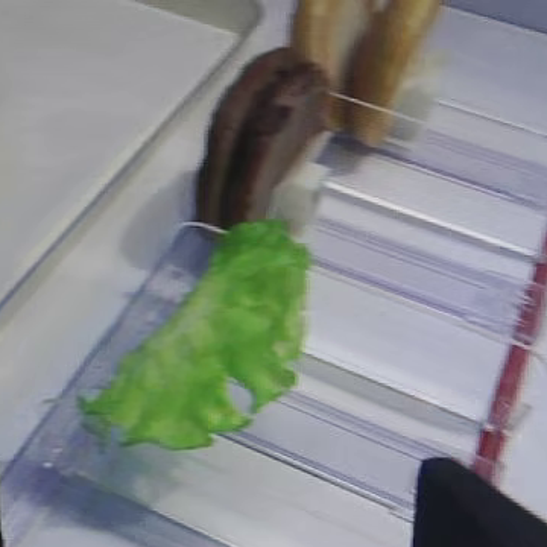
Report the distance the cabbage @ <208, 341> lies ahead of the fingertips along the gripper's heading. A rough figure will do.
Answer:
About 15 cm along the axis.
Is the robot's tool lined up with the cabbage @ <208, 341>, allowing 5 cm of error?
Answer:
yes
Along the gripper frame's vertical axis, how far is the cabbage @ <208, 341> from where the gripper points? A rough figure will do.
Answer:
It's 3 cm down in the gripper's frame.
